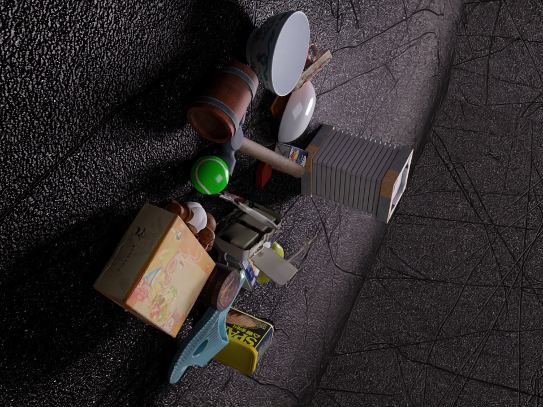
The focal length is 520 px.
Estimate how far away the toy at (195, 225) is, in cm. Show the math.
Edge pixels: (169, 200), (213, 245)
True size ≈ 10.3 cm
Size in the image = sqrt((213 - 169)^2 + (245 - 200)^2) = 63 px
Depth = focal length * true size / size in the image = 520 * 10.3 / 63 = 85.0 cm
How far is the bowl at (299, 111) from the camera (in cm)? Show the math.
Edge pixels: (309, 81), (284, 143)
True size ≈ 14.7 cm
Size in the image = sqrt((309 - 284)^2 + (143 - 81)^2) = 67 px
Depth = focal length * true size / size in the image = 520 * 14.7 / 67 = 114.1 cm
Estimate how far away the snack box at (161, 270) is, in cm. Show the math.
Edge pixels: (182, 220), (127, 311)
True size ≈ 16.6 cm
Size in the image = sqrt((182 - 127)^2 + (311 - 220)^2) = 106 px
Depth = focal length * true size / size in the image = 520 * 16.6 / 106 = 81.4 cm
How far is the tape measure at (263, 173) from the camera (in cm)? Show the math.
Edge pixels: (266, 163), (260, 187)
True size ≈ 5.4 cm
Size in the image = sqrt((266 - 260)^2 + (187 - 163)^2) = 25 px
Depth = focal length * true size / size in the image = 520 * 5.4 / 25 = 112.3 cm
